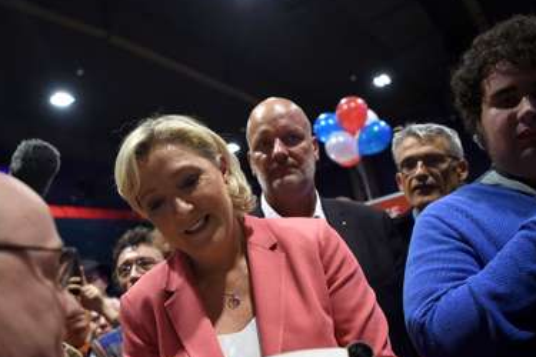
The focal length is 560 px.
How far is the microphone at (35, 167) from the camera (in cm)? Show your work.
Edge pixels: (47, 141), (24, 183)
True span across the view ≈ 15.8 cm
Apparent span = √((47 - 24)² + (183 - 141)²) = 48 px
Depth = focal length · true span / apparent span = 560 · 15.8 / 48 = 184.3 cm
